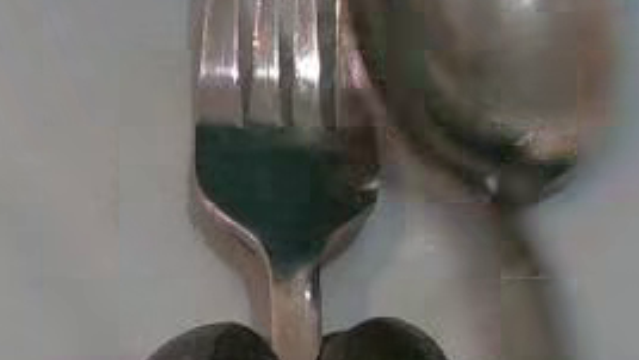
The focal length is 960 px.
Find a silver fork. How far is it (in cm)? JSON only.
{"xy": [287, 168], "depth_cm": 12.3}
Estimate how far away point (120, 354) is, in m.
0.106
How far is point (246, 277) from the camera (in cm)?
11.5
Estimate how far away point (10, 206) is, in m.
0.119
